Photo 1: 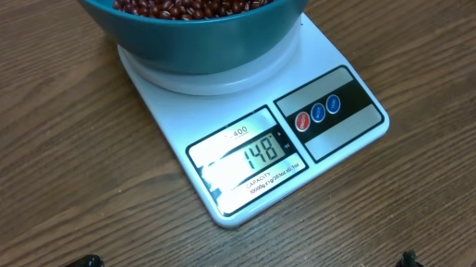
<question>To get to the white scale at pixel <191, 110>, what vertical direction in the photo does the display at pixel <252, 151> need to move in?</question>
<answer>up</answer>
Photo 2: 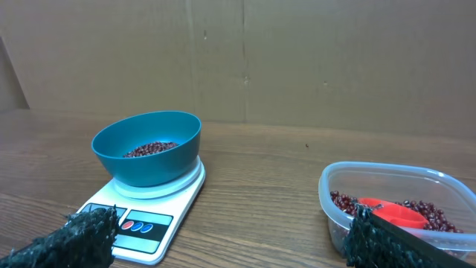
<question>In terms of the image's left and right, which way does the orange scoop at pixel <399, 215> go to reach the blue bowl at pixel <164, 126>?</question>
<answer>left</answer>
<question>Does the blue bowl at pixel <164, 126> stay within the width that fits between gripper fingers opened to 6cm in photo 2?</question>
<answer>no</answer>
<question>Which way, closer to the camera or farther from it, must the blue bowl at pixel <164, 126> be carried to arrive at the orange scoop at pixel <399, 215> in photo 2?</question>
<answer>closer</answer>
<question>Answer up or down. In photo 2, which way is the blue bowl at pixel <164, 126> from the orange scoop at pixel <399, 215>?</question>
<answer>up</answer>
